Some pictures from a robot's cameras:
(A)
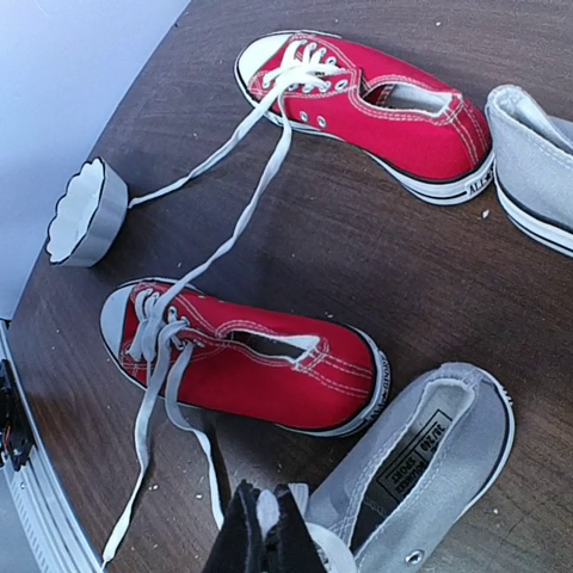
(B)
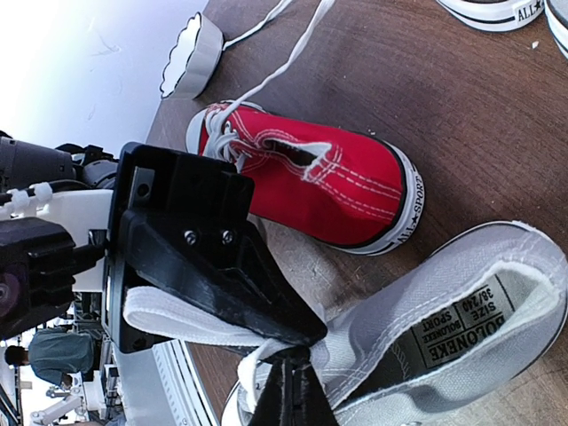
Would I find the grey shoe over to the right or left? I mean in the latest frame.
right
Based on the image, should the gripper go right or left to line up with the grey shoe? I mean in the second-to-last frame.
right
